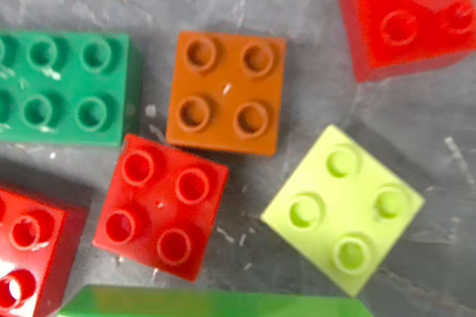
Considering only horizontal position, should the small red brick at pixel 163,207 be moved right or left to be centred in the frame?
Right

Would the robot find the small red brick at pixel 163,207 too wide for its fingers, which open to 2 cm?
Yes

